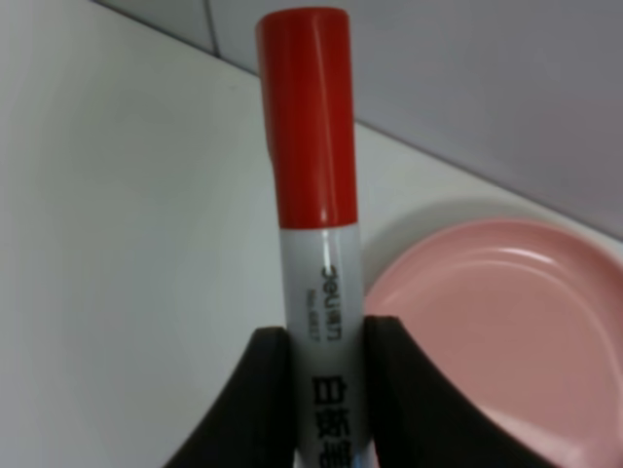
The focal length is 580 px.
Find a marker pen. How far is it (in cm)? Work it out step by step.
Location: (304, 49)
Edge pixels: (280, 240), (359, 236)
Span in the image = √((359 − 280)² + (240 − 236)²) = 79 px
Physical span ≈ 1.5 cm
Distance from the camera = focal length × physical span ÷ span in the image = 580 × 1.5 ÷ 79 = 11.0 cm
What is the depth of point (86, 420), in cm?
35.4
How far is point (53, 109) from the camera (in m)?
0.40
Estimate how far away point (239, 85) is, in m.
0.41
